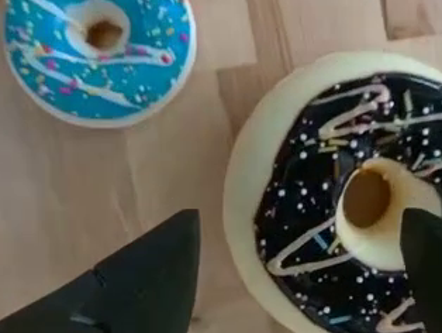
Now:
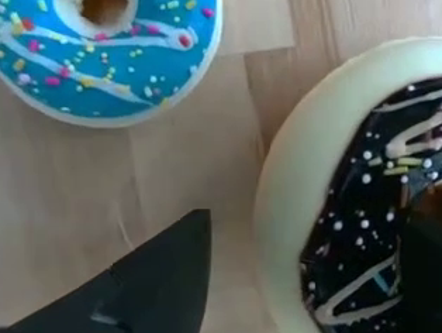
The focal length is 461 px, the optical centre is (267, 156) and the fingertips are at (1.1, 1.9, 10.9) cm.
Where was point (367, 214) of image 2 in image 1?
[306, 184]
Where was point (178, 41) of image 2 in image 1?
[160, 59]
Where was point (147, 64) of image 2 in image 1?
[137, 77]
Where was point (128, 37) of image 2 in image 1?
[122, 57]
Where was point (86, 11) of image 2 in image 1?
[90, 39]
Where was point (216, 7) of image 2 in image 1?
[190, 33]
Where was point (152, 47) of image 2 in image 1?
[141, 64]
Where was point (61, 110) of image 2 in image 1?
[70, 114]
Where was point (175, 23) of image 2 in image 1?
[157, 46]
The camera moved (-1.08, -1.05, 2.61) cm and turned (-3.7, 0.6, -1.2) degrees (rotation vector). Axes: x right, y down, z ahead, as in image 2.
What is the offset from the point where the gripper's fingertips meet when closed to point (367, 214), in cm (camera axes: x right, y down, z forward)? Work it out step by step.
In image 1: (306, 184)
Lens distortion: small
Without the rotation = (306, 184) rotated by (3.7, -0.6, 1.2) degrees = (301, 155)
Parallax in x = 301 − 367 = -66 px
Pixels from centre = 301 − 267 = 34 px
Depth = (focal length × move right − pixels from centre × move ahead) / parallax = (461 × (-1.08) − 34 × 2.61) / (-66) = (-497.88 − 88.74) / (-66) = -586.62 / (-66) = 8.9 cm
Right of the camera = (x − centre x) × depth / focal length = (367 − 267) × 8.9 / 461 = 1.9 cm
Down from the camera = (y − centre y) × depth / focal length = (214 − 156) × 8.9 / 461 = 1.1 cm
Offset = (right, down, depth) − fingertips = (1.9, 1.1, 8.9) − (1.1, 1.9, 10.9) = (0.8, -0.8, -2.0) cm
Would closing now pinch that exact spot? maybe
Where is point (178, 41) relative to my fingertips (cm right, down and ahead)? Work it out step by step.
In image 1: (160, 59)
Lens distortion: small
Without the rotation = (160, 59) rotated by (3.7, -0.6, 1.2) degrees = (156, 25)
Parallax in x = 156 − 178 = -22 px
Pixels from centre = 156 − 267 = -111 px
Depth = (focal length × move right − pixels from centre × move ahead) / parallax = (461 × (-1.08) − (-111) × 2.61) / (-22) = (-497.88 − (-289.71)) / (-22) = -208.17 / (-22) = 9.5 cm
Right of the camera = (x − centre x) × depth / focal length = (178 − 267) × 9.5 / 461 = -1.8 cm
Down from the camera = (y − centre y) × depth / focal length = (41 − 156) × 9.5 / 461 = -2.4 cm
Offset = (right, down, depth) − fingertips = (-1.8, -2.4, 9.5) − (1.1, 1.9, 10.9) = (-2.9, -4.3, -1.4) cm
Would closing now pinch that exact spot? no
